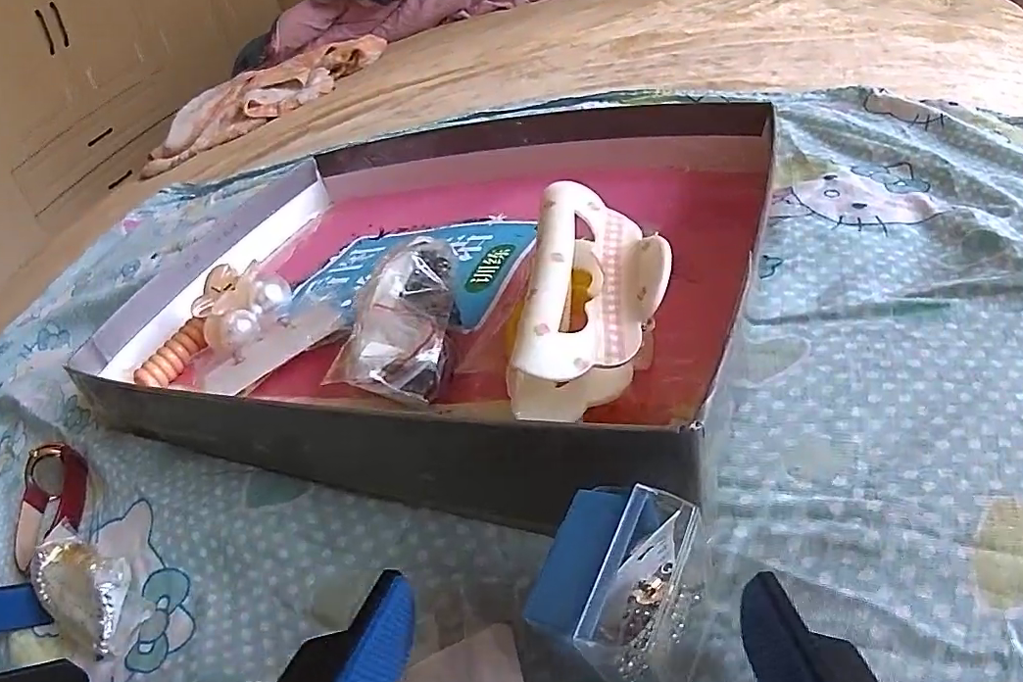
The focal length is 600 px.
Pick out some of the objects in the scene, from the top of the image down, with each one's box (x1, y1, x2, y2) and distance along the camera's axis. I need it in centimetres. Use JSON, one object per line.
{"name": "shallow cardboard box", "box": [68, 103, 772, 533], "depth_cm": 13.6}
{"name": "white plastic hair clip", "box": [508, 181, 671, 422], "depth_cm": 14.1}
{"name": "blue card", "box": [295, 219, 537, 331], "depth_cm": 25.2}
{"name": "clear plastic bag", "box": [325, 236, 457, 406], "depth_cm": 17.4}
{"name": "clear plastic bag", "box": [187, 298, 348, 396], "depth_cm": 22.3}
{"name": "orange spiral hair tie", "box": [133, 317, 207, 388], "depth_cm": 24.1}

